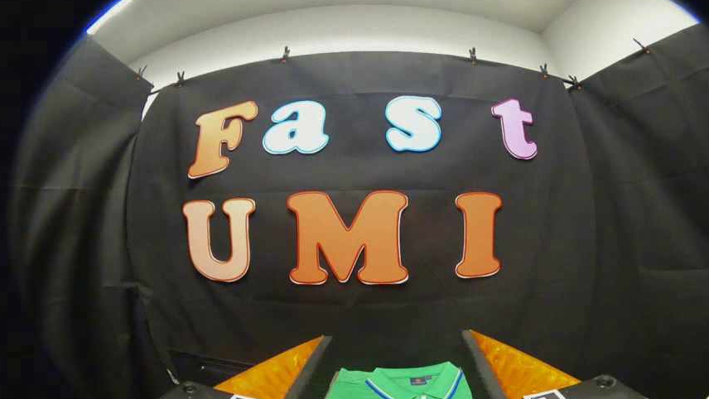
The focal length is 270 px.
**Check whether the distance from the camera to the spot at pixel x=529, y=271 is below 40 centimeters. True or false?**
False

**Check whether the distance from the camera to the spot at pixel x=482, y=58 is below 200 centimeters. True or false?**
True

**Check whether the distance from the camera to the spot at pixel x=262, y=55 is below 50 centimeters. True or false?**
False

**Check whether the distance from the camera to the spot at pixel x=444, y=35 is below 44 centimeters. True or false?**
False

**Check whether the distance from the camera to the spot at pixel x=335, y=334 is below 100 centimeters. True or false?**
True

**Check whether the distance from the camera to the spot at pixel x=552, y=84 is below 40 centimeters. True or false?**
False

